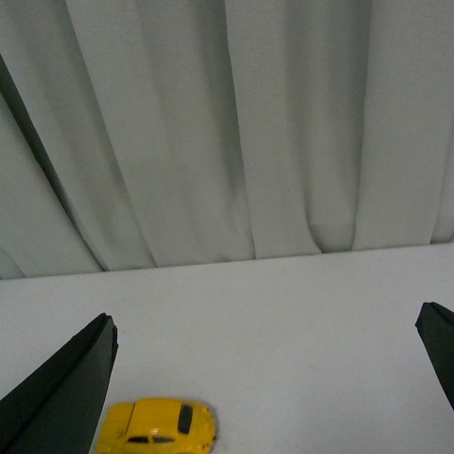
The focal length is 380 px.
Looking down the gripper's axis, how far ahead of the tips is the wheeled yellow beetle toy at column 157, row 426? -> 112 mm
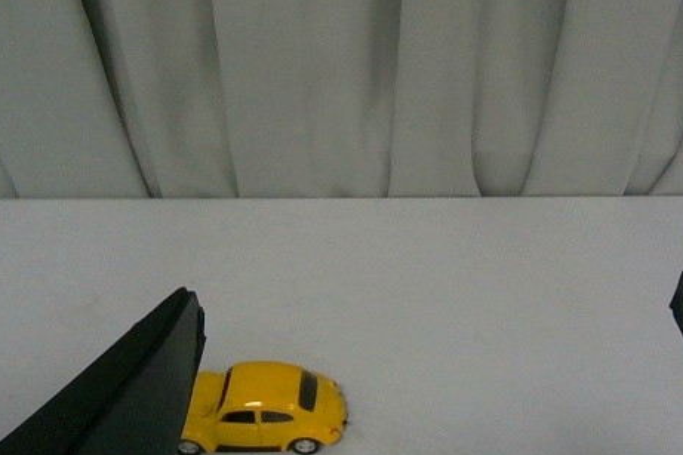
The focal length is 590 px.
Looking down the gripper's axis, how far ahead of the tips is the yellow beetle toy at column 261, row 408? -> 144 mm
